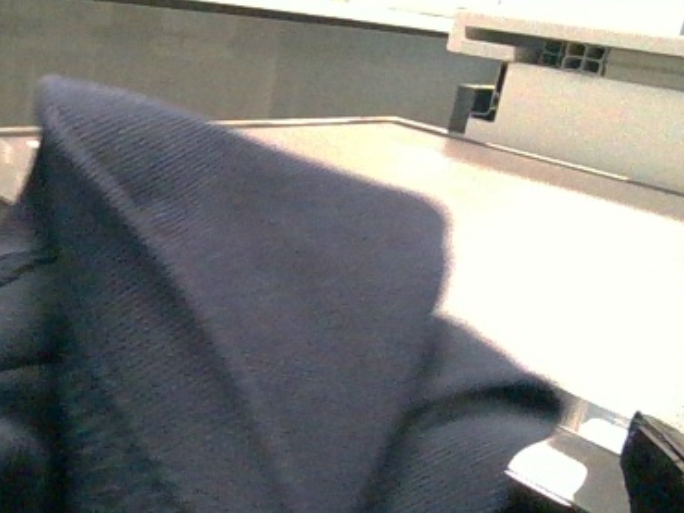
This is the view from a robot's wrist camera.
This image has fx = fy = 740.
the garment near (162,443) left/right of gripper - Left.
